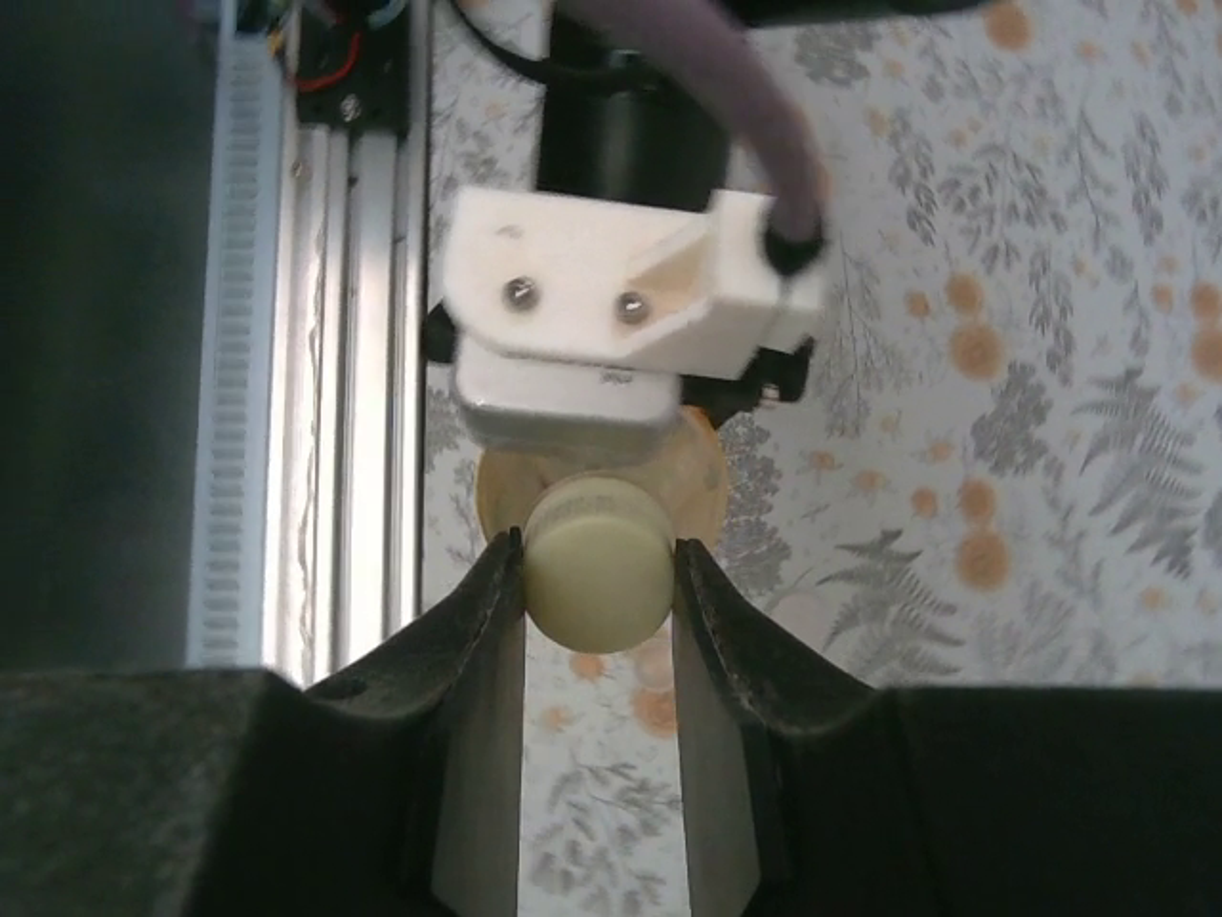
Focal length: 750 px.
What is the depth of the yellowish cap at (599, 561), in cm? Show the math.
Physical span ≈ 3.3 cm
Edges: (599, 476), (599, 654)
Span in the image = 654 − 476 = 178 px
Distance = focal length × physical span ÷ span in the image = 750 × 3.3 ÷ 178 = 13.9 cm
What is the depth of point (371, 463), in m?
0.462
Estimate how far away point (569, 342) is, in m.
0.133
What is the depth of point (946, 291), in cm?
53.3
